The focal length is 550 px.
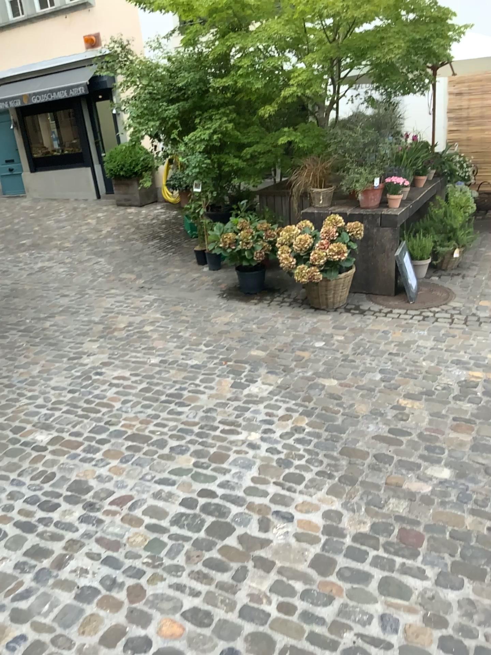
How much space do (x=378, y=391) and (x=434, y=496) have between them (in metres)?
0.97

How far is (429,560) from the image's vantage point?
1987 mm

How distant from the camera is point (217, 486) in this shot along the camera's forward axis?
247cm

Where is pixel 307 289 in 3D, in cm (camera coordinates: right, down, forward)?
(55, -27, 479)

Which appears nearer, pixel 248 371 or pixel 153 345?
pixel 248 371

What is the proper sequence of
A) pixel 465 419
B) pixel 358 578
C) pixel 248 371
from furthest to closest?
pixel 248 371, pixel 465 419, pixel 358 578

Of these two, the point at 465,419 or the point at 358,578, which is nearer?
the point at 358,578

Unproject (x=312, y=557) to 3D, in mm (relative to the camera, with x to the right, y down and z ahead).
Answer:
(252, 884, 2033)

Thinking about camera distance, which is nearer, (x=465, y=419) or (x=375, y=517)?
(x=375, y=517)

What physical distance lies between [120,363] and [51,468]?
4.10 ft

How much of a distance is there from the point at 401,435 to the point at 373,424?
16cm

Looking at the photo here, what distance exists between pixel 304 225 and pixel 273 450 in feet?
8.26

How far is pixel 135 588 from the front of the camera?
1.96m

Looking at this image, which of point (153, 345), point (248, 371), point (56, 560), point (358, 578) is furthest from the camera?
point (153, 345)

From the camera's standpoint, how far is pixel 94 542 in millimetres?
2193

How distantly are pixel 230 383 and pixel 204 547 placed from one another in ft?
4.64

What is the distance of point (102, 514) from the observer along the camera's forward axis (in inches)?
92.4

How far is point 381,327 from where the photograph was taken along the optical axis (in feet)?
13.9

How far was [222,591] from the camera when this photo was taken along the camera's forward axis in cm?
191

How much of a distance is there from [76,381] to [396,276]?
289 centimetres

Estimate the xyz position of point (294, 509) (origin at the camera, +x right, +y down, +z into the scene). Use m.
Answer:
(0.21, 0.79, 2.29)

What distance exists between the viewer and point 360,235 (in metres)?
4.86

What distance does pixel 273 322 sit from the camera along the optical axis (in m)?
4.53
